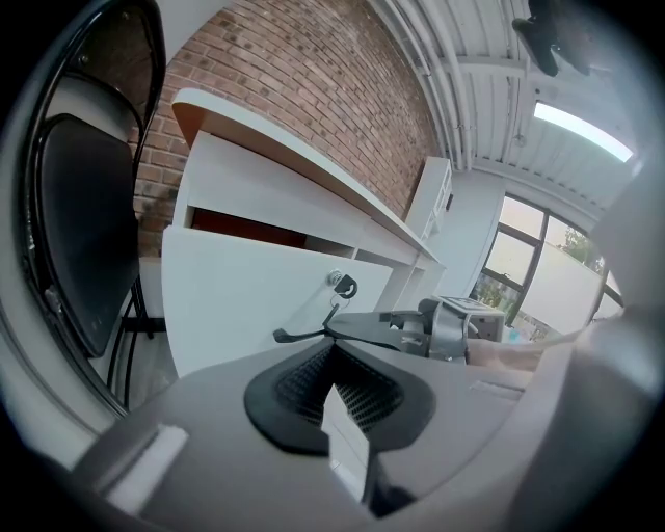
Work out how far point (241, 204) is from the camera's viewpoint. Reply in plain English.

16.9 centimeters from the camera.

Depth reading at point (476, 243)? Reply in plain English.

It's roughly 201.5 centimeters from the lens.

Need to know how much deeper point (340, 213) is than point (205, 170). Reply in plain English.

It's 15.3 centimeters farther away.

